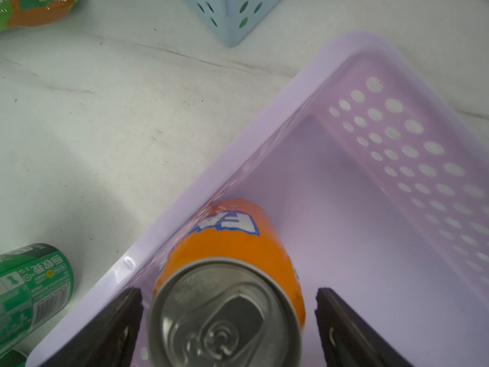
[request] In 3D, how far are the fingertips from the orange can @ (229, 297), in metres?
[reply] 0.027 metres.
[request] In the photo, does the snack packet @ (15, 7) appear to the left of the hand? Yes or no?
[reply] Yes.
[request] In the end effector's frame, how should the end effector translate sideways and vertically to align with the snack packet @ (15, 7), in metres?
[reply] Left: 0.177 metres, up: 0.130 metres.
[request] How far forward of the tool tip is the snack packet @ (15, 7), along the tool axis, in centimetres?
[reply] 15.0 centimetres.
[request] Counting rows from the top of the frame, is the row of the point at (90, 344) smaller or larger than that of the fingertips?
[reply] Larger.
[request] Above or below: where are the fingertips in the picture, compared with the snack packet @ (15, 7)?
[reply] Below.
